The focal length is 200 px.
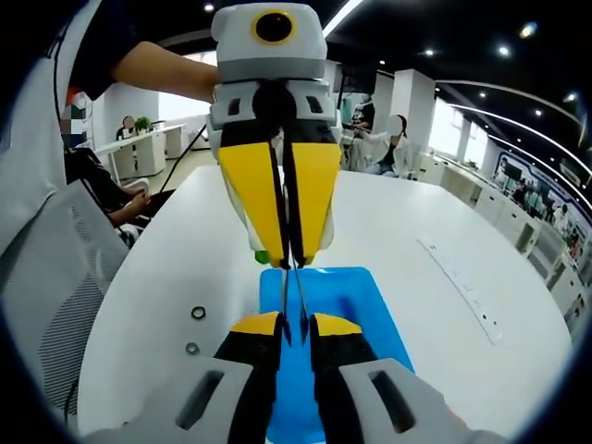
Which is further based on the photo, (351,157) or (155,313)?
(351,157)

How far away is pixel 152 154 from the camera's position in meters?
2.366

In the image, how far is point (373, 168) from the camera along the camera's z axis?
191.3 cm

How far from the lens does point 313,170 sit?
8.1 cm

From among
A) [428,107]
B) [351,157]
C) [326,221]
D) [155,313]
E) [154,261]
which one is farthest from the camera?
[428,107]

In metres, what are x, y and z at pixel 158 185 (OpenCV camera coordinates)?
(-1.950, -0.571, 2.196)

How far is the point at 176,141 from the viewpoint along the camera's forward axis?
3.117 meters

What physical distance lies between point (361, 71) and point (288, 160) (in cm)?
188.7

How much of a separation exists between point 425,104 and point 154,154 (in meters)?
5.194

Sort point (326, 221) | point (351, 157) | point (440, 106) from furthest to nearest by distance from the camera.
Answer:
1. point (440, 106)
2. point (351, 157)
3. point (326, 221)

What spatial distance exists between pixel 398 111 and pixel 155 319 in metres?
4.557

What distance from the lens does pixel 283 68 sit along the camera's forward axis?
105 mm

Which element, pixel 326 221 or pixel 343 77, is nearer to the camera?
pixel 326 221

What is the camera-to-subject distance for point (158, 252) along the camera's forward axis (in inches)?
10.17

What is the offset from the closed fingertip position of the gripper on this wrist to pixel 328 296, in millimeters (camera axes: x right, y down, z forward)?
(34, 24, 101)

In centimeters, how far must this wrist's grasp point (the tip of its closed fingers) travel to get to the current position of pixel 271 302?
7.4

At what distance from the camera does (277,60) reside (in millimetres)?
98

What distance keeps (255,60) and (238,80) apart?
0.78 inches

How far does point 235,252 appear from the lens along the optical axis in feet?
0.946

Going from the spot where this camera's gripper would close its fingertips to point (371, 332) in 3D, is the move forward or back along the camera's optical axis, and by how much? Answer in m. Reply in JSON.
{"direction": "forward", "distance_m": 0.051}

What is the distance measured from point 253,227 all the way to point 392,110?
15.257 ft

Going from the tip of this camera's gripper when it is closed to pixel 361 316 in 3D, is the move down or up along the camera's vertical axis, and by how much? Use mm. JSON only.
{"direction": "down", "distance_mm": 44}

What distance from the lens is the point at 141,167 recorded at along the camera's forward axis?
243.6 centimetres

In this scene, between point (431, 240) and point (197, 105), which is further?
point (197, 105)

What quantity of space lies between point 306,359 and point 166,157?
4.373m

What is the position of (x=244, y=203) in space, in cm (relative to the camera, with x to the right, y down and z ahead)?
(-2.1, -0.9, 7.6)

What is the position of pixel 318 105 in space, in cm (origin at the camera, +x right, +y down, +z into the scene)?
(1.2, -7.1, 9.9)
